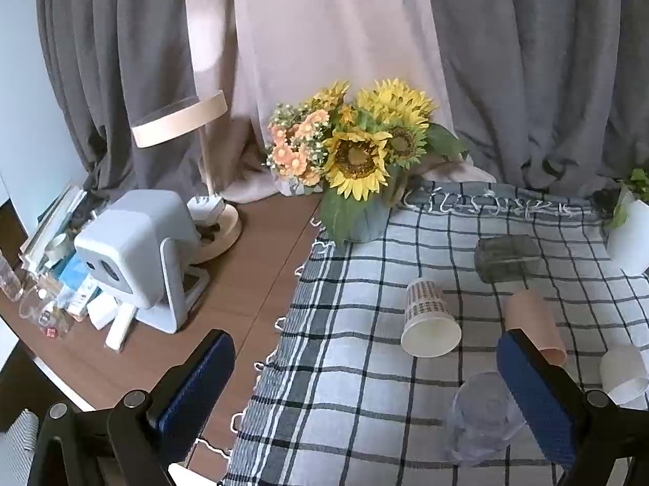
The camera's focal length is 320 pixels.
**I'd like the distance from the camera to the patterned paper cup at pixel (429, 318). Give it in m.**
0.355

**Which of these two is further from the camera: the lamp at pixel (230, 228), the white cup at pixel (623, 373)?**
lamp

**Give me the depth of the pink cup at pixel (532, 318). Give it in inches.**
13.8

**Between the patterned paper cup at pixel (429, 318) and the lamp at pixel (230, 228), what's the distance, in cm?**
42.3

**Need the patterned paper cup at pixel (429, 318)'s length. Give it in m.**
0.091

